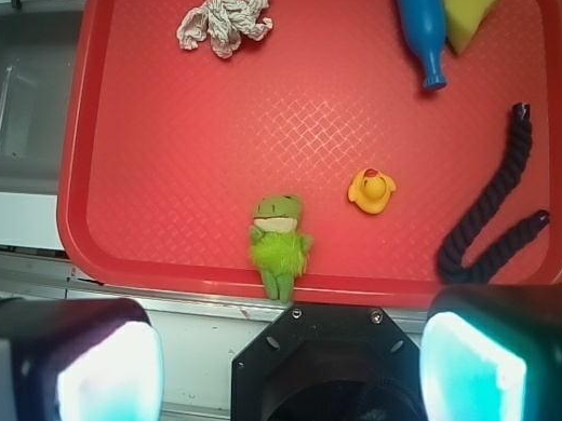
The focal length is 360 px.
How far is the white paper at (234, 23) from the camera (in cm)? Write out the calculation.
Actual span ≈ 7.6 cm
Endpoints: (181, 23), (272, 23)
Apparent span = 272 − 181 = 91 px
Depth = focal length × actual span ÷ apparent span = 360 × 7.6 ÷ 91 = 30.1 cm
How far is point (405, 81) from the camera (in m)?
0.292
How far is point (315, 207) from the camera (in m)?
0.285
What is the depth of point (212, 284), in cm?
27.4
